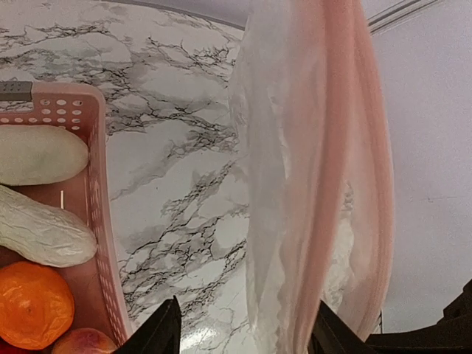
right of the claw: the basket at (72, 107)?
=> Nope.
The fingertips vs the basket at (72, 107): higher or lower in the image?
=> In the image, the fingertips appear lower than the basket at (72, 107).
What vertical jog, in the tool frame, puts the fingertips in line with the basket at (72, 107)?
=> It's 0.073 meters up in the gripper's frame.
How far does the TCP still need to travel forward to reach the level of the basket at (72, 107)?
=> About 0.123 meters along the axis.
